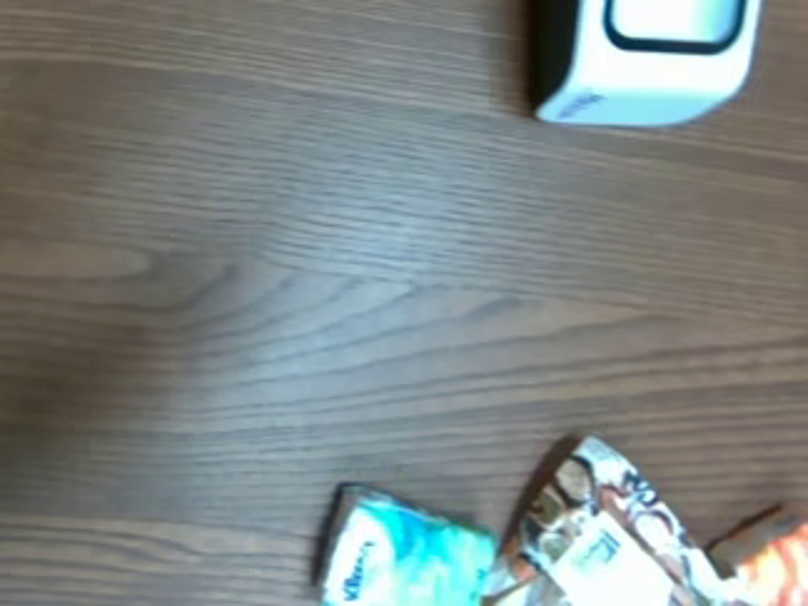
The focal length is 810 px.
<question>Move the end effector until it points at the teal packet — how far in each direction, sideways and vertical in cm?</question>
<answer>right 3.3 cm and down 23.4 cm</answer>
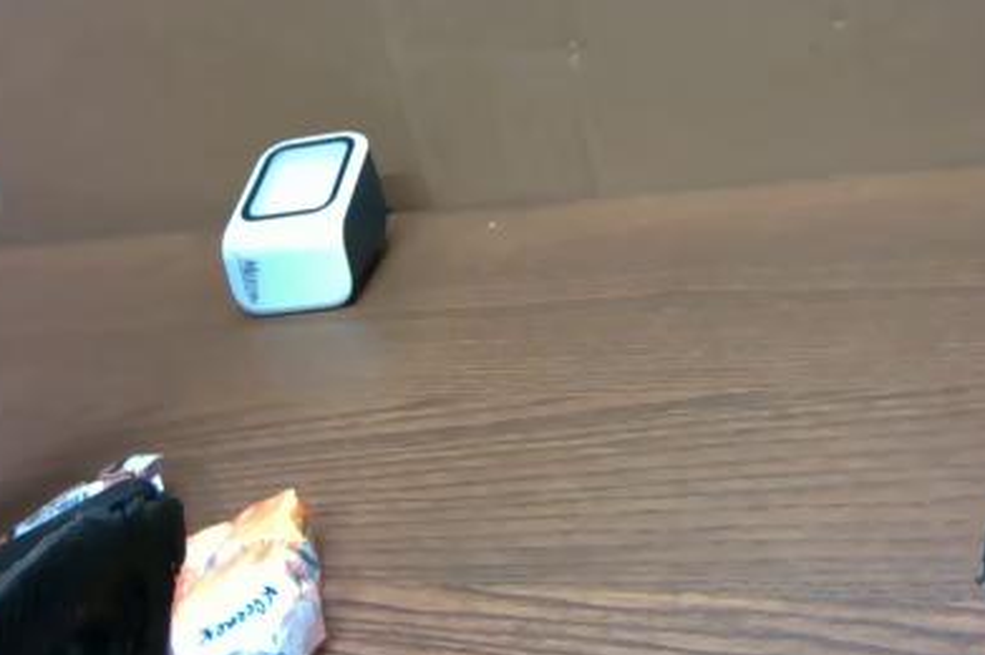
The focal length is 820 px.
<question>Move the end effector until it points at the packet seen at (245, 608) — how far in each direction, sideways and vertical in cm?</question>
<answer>left 13.0 cm and down 17.9 cm</answer>
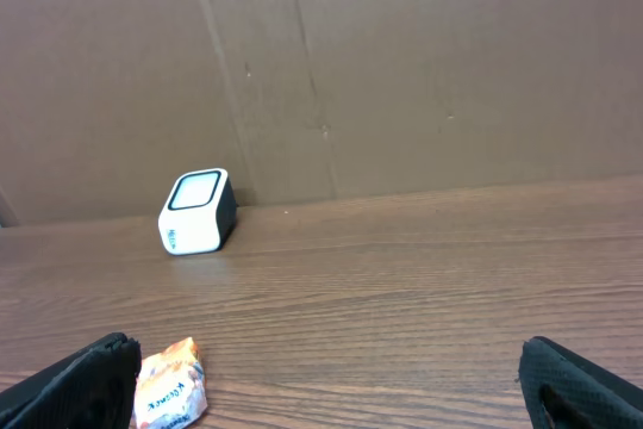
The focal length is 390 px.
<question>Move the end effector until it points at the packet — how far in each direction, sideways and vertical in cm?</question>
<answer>left 13.0 cm and down 18.0 cm</answer>
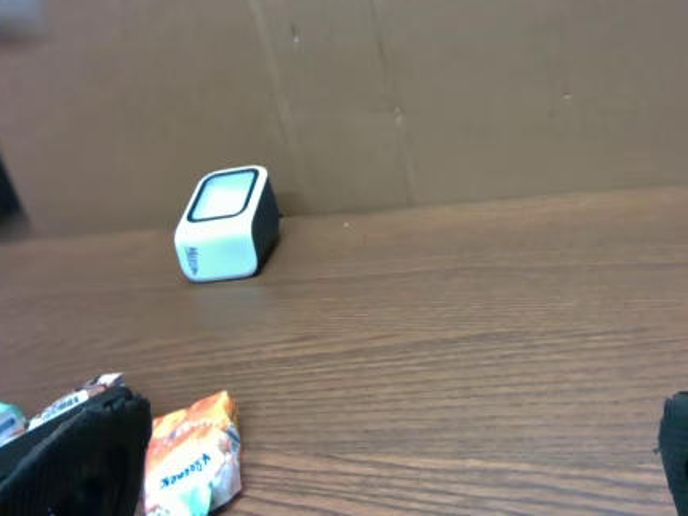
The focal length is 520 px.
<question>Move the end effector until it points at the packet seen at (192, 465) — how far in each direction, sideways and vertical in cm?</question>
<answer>left 12.9 cm and down 17.8 cm</answer>
